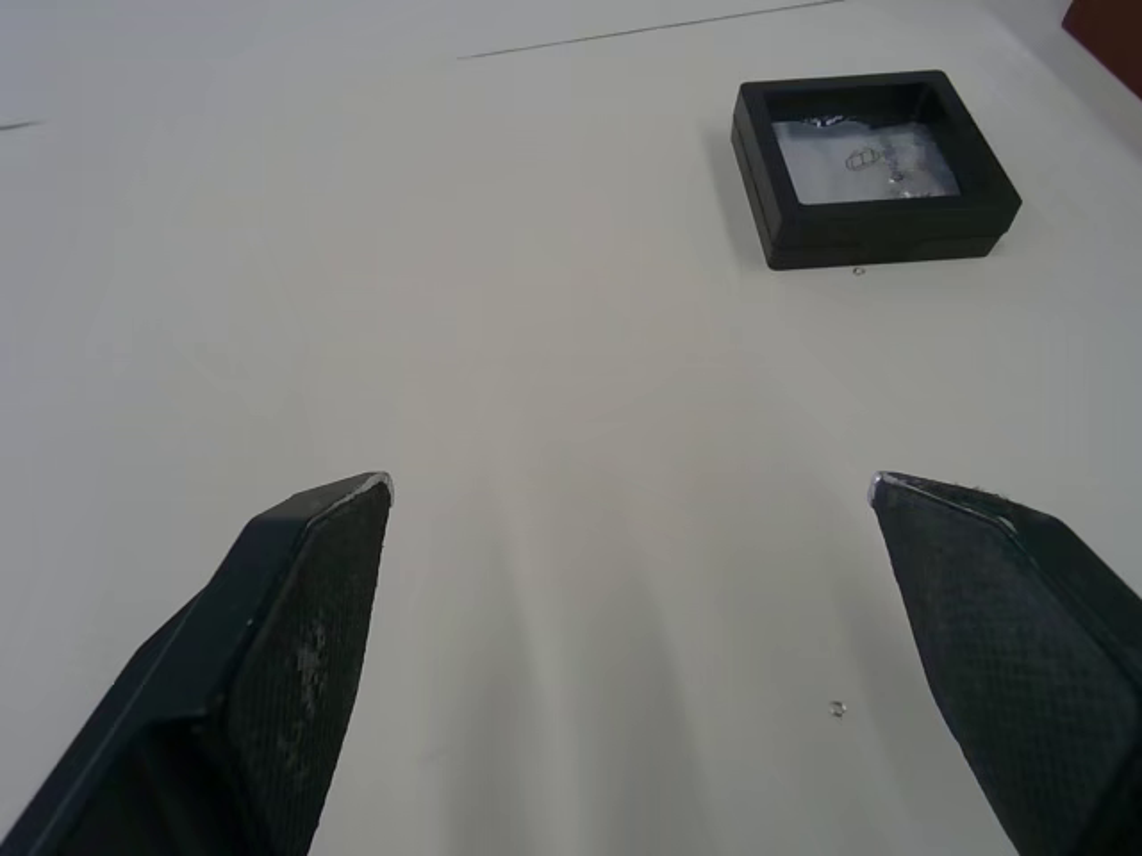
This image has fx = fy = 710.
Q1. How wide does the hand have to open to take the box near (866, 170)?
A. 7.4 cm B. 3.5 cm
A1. A. 7.4 cm

